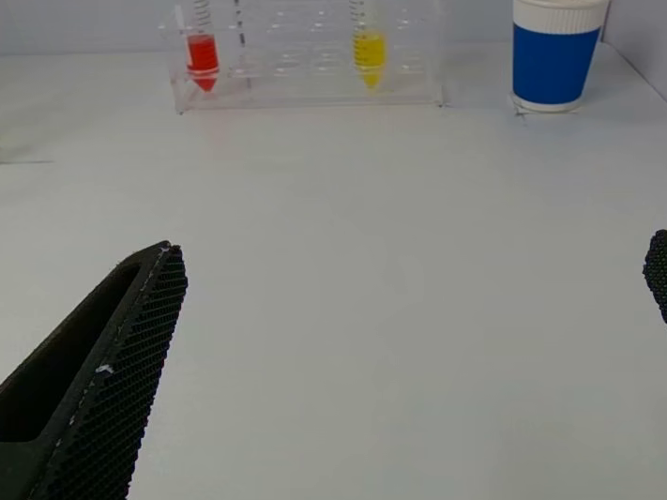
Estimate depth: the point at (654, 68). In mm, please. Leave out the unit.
550
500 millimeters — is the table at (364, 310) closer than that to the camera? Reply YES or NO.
YES
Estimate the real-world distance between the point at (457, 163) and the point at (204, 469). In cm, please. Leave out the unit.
29.4
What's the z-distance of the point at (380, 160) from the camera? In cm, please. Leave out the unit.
46.8
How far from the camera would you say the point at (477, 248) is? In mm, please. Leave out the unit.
371
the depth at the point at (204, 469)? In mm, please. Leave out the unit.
255
